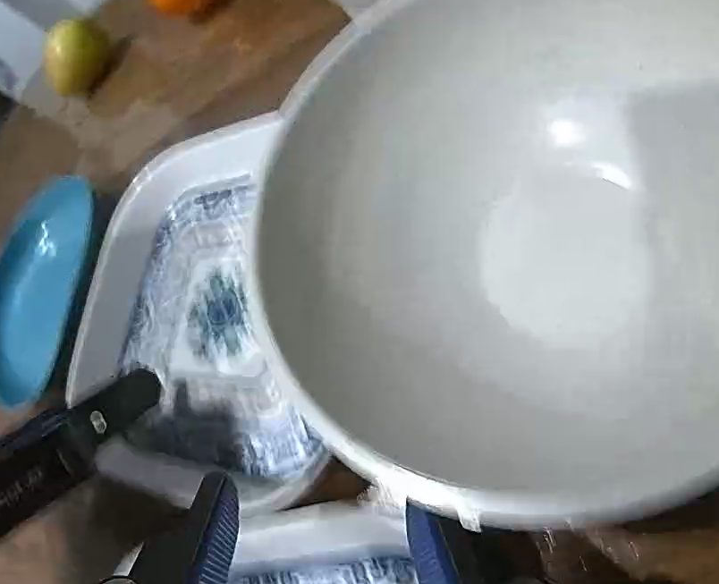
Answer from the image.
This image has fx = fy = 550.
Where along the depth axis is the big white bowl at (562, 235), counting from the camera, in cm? 14.2
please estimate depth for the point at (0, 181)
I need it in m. 0.456
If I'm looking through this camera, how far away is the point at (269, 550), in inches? 5.7
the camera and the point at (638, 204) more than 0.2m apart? Nope
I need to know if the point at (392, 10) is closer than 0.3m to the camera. Yep
